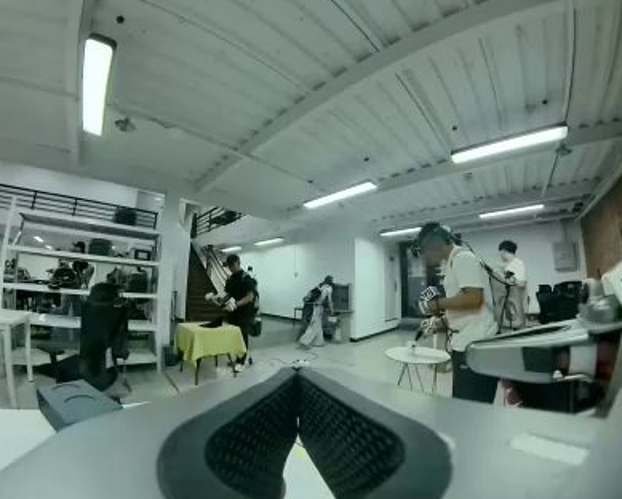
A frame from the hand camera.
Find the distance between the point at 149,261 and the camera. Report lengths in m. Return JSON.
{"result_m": 2.765}

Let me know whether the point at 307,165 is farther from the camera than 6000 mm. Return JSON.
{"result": false}

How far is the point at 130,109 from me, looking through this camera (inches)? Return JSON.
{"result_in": 75.3}

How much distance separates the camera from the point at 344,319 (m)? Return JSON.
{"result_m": 5.182}

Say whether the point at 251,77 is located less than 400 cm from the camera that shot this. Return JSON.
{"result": true}

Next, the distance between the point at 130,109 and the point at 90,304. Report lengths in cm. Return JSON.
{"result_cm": 196.3}

